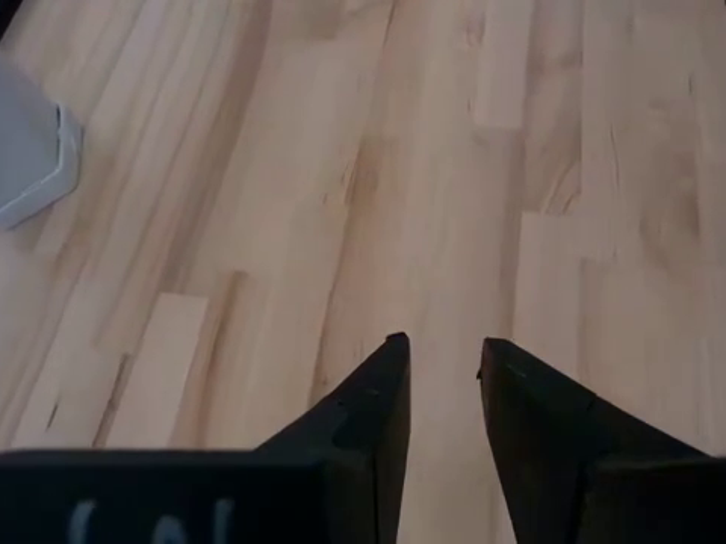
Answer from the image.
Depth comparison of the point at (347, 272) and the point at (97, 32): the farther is the point at (97, 32).
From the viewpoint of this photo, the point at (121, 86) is 48cm away.
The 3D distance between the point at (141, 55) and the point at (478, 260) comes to 39cm.
